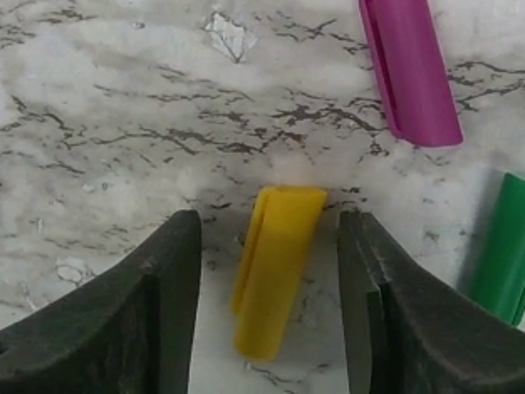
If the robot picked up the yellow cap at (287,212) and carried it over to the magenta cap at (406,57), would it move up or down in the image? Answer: up
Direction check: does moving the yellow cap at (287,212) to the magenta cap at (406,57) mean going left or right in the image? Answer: right
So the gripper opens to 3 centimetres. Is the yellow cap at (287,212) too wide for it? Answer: no
